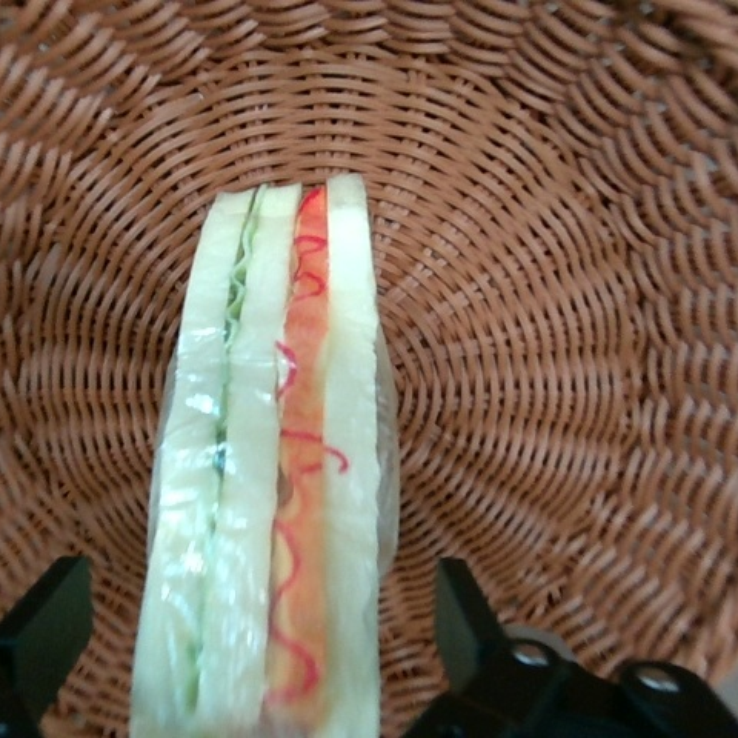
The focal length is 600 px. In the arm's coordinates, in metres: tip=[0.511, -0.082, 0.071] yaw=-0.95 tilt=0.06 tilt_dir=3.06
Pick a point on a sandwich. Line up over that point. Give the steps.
Sandwich: pixel (259, 601)
Where the gripper would land: (267, 567)
Gap right in the picture ≈ 0.004 m
Gap up in the picture ≈ 0.017 m (measured parallel to the ground, though from here the point appears below the landing spot)
Picture right, in the arm's axes = (cos(yaw), sin(yaw)) = (cos(-0.95), sin(-0.95)) = (0.582, -0.813)
Picture up, in the arm's axes = (-sin(yaw), cos(yaw)) = (0.813, 0.582)
Move = gap right × picture right + gap up × picture up = 0.004 × (0.582, -0.813) + 0.017 × (0.813, 0.582) = (0.016, 0.007) m
Goal = tip + move = (0.511, -0.082) + (0.016, 0.007) = (0.527, -0.075) m
Length of the move = √(0.016² + 0.007²) = 0.017 m
Lined up before the move (within 0.02 m)? 0.017 < 0.02, so yes
